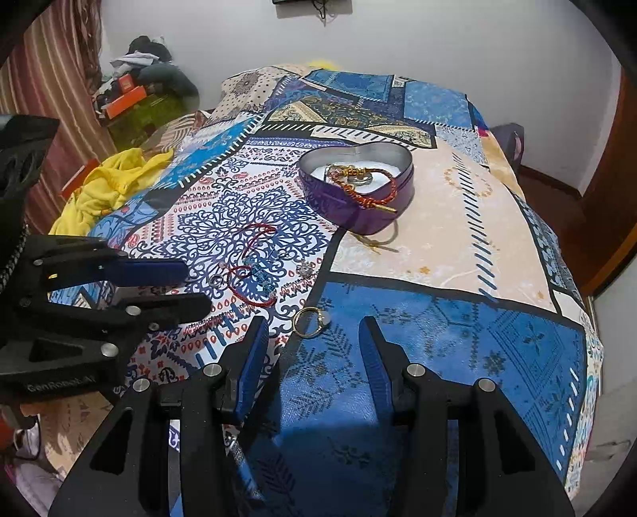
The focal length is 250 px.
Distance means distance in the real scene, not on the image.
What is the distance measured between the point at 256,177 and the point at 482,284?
232mm

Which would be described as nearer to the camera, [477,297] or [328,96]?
[477,297]

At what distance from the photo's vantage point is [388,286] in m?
0.135

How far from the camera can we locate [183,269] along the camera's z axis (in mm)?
145

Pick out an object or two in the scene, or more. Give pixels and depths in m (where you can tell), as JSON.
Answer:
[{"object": "gold ring", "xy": [309, 318]}, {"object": "bedspread", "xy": [437, 330], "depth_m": 0.110}, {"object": "braided bracelet", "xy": [372, 195]}]

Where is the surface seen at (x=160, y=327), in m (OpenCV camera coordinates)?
(-0.074, 0.032, 0.103)

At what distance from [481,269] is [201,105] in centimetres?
194.0

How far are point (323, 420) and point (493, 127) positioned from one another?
161.1 cm

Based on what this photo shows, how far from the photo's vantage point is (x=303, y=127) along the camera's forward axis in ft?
0.952

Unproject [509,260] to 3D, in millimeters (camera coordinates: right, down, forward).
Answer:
(140, -2, 130)

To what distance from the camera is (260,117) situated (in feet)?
1.045

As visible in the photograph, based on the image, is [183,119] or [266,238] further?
[183,119]

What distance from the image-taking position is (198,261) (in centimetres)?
17.3

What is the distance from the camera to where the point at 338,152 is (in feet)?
0.710

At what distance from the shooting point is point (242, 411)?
0.064m

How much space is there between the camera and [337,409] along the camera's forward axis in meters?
0.097

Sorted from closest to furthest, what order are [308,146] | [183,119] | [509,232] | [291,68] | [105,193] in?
[509,232] → [308,146] → [105,193] → [291,68] → [183,119]

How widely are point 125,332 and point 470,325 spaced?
16.5 cm
